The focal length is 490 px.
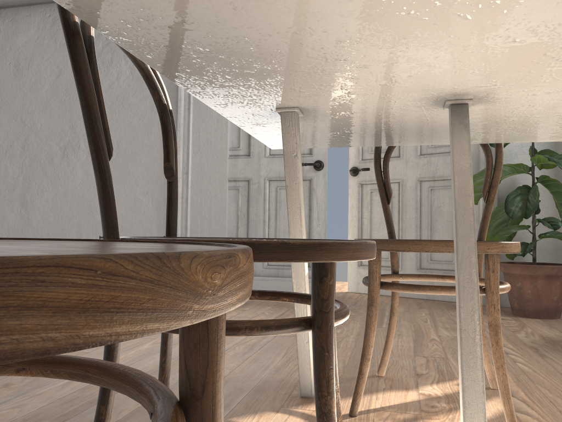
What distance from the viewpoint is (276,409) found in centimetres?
128

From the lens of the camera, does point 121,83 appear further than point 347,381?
Yes

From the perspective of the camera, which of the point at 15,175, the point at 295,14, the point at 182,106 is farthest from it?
the point at 15,175

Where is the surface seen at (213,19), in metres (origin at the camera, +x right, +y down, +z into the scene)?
(-0.09, -0.27, 0.66)

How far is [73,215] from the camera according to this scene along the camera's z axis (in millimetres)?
4144

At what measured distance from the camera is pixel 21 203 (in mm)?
4274

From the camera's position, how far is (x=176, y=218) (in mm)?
1010

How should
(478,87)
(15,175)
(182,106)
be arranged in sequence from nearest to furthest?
(478,87), (182,106), (15,175)

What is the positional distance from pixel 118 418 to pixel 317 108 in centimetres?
89

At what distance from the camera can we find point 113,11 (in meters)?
0.64

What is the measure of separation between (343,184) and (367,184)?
4142cm

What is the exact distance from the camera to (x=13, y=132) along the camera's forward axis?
170 inches

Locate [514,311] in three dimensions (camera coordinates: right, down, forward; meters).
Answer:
(1.39, 0.58, 2.90)

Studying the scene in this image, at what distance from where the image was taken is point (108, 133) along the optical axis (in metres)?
0.73

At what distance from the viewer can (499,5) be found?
2.01 ft

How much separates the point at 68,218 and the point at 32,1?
1935 mm

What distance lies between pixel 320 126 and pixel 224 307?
44.2 inches

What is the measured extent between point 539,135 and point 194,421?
1.35m

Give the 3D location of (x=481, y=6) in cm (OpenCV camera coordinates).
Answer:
(25, -26, 62)

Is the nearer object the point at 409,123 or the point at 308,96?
the point at 308,96

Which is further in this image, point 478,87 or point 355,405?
point 355,405

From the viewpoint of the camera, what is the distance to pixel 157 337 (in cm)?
214

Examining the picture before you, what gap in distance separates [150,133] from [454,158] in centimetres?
338
